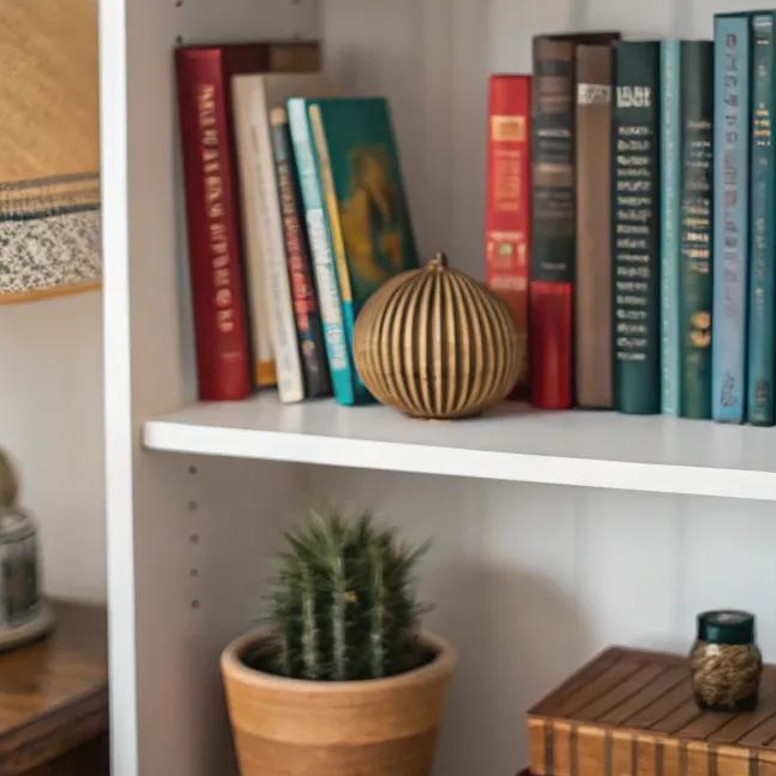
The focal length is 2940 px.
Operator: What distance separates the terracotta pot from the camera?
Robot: 173 centimeters.
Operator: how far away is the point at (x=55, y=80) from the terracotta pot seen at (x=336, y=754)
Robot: 44 centimeters.
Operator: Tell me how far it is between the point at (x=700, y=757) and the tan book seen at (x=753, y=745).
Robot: 3 centimeters.
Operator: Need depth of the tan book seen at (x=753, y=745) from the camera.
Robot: 167 centimeters.
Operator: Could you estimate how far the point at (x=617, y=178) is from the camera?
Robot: 174 centimeters.
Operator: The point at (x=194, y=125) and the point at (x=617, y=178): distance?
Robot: 26 centimeters.
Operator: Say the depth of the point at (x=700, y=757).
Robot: 167 centimeters.
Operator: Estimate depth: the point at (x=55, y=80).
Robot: 179 centimeters.
